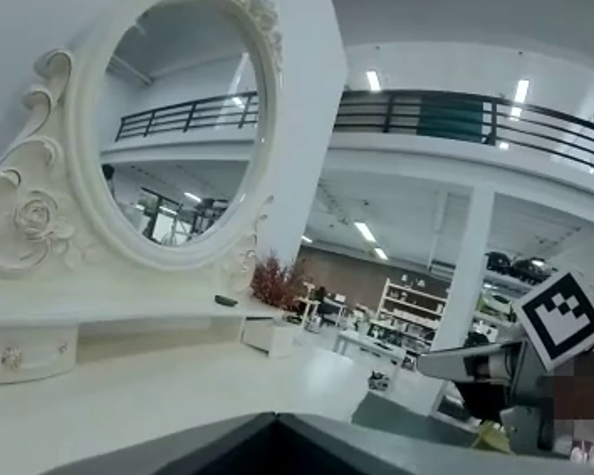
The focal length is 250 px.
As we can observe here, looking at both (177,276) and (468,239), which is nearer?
(177,276)

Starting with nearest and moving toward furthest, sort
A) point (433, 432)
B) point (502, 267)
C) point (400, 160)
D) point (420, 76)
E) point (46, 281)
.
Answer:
point (46, 281) < point (433, 432) < point (502, 267) < point (400, 160) < point (420, 76)

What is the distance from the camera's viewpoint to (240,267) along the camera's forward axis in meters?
0.678

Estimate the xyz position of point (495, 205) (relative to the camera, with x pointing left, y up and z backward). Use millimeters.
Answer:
(-2250, 440, -2578)

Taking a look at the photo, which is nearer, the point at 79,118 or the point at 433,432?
the point at 79,118

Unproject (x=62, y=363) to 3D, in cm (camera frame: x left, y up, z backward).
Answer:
(28.3, -14.1, -20.7)

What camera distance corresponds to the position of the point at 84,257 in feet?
1.051

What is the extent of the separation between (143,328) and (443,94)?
3.794m

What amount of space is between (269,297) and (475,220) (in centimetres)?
242.9

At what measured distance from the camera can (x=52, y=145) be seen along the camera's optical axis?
25.6cm

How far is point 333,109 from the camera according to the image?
3.817ft

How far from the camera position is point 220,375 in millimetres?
380

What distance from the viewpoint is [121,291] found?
0.375 meters

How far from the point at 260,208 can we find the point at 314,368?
454 millimetres

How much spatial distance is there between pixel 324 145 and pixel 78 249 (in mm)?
1040

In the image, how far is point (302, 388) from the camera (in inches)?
16.79

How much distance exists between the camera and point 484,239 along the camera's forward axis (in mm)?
2217

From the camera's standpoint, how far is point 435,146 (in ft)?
8.540

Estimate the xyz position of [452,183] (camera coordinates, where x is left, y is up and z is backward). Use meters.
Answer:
(-1.620, 0.605, -2.523)

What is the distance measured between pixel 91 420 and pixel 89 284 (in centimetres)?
23.2

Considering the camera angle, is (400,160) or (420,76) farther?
(420,76)

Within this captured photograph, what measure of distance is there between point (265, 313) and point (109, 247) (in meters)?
0.387

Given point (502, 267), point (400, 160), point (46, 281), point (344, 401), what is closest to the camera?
point (46, 281)
